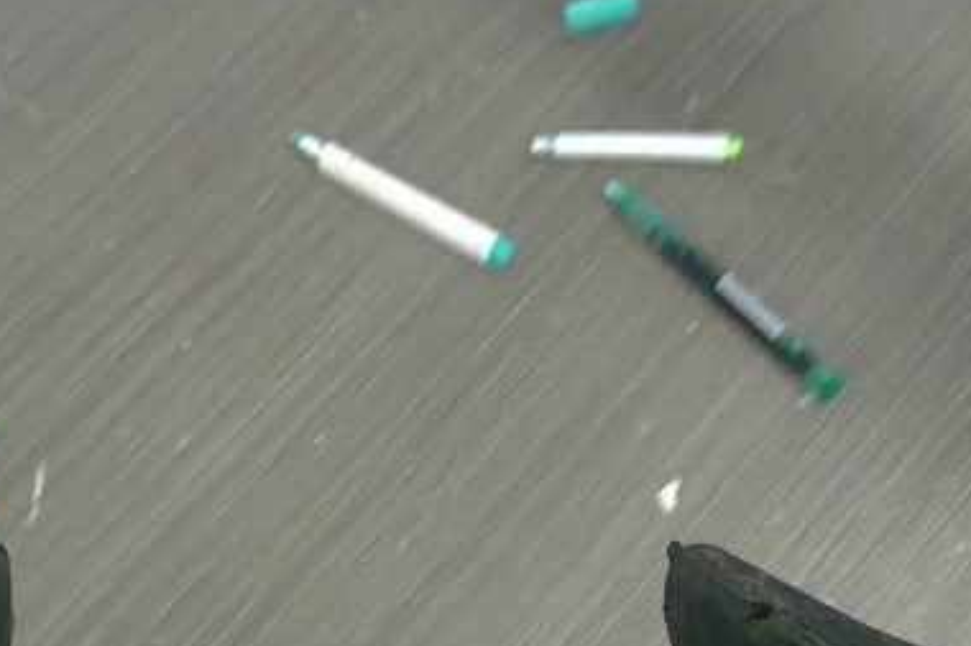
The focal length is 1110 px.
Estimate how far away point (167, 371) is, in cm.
44.5
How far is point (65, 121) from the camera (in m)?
0.501
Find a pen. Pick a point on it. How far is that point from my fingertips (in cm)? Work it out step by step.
Where the fingertips would meet: at (336, 558), depth ≈ 14.9 cm
Pen: at (719, 284), depth ≈ 41.6 cm
Ahead = object depth − fingertip depth = 41.6 − 14.9 = 26.7 cm
Right of the fingertips ≈ 14.0 cm
Down from the fingertips ≈ -7.1 cm
Distance = √(ahead² + right² + down²) = √(26.7² + 14.0² + (-7.1)²) = 31.0 cm
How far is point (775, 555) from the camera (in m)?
0.381
